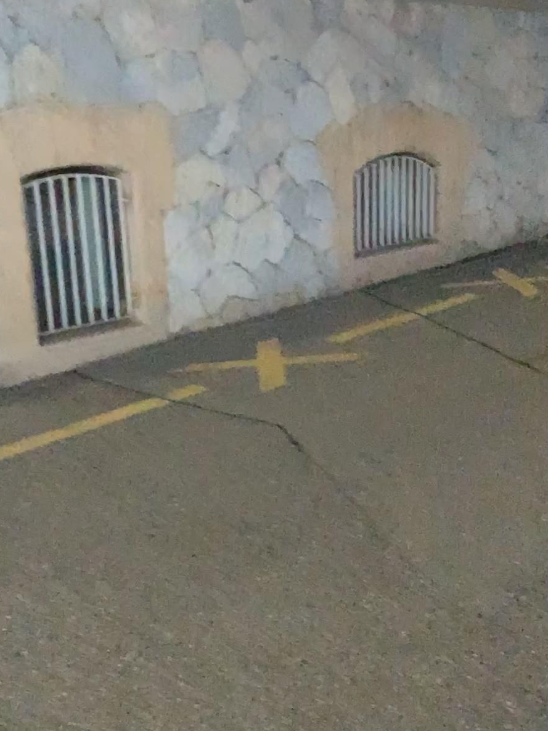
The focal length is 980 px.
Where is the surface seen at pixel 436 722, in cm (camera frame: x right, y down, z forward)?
(42, 92, 252)

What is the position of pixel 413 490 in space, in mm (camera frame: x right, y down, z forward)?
(566, 512, 4022)

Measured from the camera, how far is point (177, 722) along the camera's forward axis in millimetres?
2551

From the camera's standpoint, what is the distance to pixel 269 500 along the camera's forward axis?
3.98m

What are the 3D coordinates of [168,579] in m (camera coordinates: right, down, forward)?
(-0.36, 0.73, 3.34)

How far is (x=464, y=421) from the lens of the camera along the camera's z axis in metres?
4.75

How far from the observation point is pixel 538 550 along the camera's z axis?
345 centimetres

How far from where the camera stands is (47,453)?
184 inches

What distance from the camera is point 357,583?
3.28 m

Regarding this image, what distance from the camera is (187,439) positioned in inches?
186

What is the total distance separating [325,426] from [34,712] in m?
2.47

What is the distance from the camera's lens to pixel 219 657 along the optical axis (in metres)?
2.85

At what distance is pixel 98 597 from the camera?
10.6 ft
